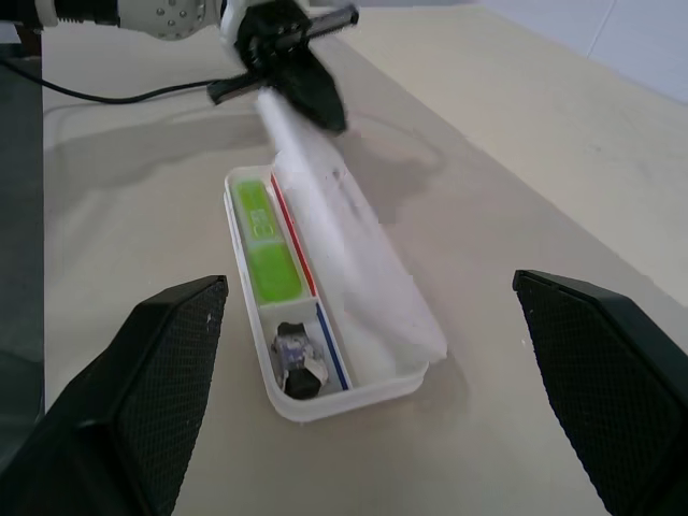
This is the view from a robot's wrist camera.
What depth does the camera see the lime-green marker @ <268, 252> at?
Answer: 27.2 cm.
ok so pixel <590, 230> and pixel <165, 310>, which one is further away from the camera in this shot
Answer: Pixel <590, 230>.
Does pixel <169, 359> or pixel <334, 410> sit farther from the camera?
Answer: Pixel <334, 410>.
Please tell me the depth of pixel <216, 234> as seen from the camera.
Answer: 30.5 cm.
